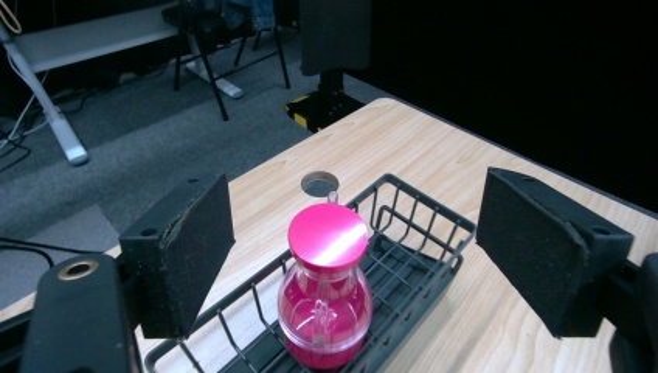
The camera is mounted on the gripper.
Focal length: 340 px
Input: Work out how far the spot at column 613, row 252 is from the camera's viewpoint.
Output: 0.2 feet
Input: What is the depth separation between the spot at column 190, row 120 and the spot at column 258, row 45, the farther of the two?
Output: 2.2 feet
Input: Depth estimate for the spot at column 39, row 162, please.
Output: 4.7 feet
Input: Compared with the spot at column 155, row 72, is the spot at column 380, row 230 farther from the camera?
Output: no
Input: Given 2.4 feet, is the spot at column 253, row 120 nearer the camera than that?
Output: no
